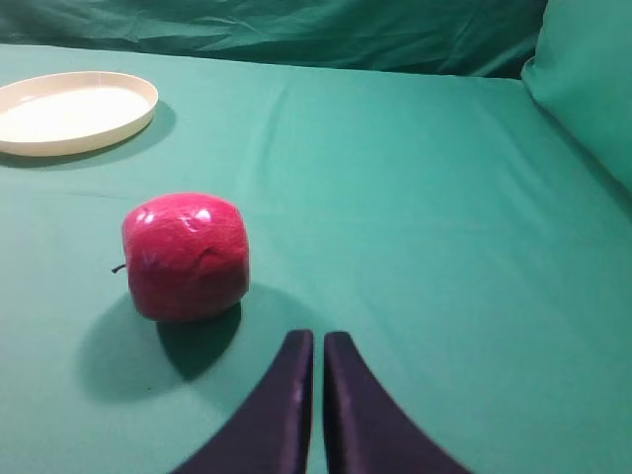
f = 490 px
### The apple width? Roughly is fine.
7 cm.

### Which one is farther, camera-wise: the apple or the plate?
The plate.

